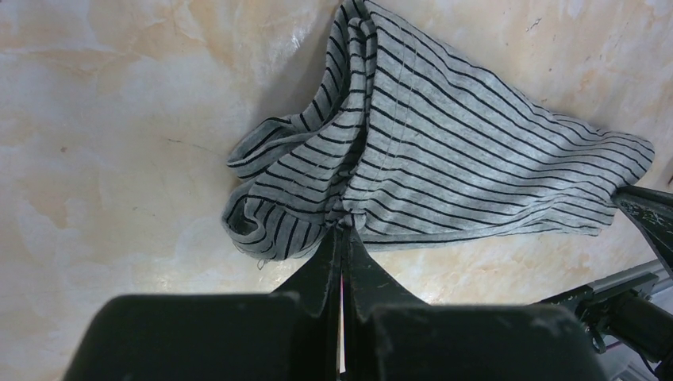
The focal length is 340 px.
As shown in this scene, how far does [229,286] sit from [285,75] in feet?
0.319

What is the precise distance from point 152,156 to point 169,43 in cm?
3.8

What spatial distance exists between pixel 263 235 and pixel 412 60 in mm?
93

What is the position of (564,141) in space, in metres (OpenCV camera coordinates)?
(0.139, -0.031, 0.213)

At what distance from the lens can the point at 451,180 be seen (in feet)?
0.592

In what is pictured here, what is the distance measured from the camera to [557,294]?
36.5cm

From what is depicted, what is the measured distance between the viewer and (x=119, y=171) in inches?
4.56

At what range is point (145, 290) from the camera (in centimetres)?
13.9

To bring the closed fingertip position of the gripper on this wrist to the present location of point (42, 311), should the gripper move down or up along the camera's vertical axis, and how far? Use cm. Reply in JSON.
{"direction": "down", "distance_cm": 2.5}

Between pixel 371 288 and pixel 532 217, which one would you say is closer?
pixel 371 288

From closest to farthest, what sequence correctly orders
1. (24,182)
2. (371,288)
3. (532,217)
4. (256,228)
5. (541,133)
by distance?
1. (371,288)
2. (24,182)
3. (256,228)
4. (541,133)
5. (532,217)

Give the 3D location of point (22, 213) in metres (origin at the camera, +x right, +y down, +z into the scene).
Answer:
(-0.102, 0.007, 0.108)

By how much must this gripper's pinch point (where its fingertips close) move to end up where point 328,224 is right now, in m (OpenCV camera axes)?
(-0.006, -0.004, 0.004)

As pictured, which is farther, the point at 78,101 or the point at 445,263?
the point at 445,263

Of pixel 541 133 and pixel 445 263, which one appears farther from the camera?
pixel 445 263

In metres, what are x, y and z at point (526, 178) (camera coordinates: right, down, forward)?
(0.112, -0.008, 0.208)

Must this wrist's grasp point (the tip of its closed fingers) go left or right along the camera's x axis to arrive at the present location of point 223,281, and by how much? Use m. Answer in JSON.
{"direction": "left", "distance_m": 0.054}

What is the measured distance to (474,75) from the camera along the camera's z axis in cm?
16.1

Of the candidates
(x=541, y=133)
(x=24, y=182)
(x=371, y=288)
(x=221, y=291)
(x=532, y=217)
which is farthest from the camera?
(x=532, y=217)

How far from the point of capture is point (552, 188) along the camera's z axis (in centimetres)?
21.4

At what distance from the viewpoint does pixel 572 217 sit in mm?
243

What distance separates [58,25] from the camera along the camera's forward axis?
0.093m

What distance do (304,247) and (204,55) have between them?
0.085 metres

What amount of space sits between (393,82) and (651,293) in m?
0.595

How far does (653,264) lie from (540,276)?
0.953 feet

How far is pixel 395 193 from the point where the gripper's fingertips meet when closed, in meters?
0.036

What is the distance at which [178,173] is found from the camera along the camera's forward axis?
4.94 inches
